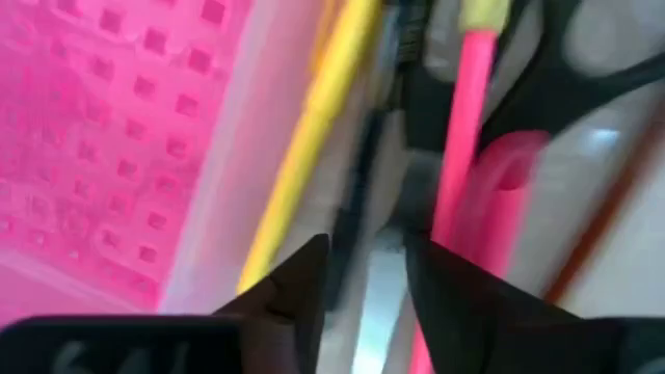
> After trading the spots of the pink pen seen at (456, 156) and the yellow pencil seen at (311, 124), which way would the yellow pencil seen at (311, 124) have moved in the picture, right or left? Return JSON.
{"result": "right"}
> Which vertical edge of the frame is not the closest one to the pink pen seen at (456, 156), right or left? Return JSON.
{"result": "left"}
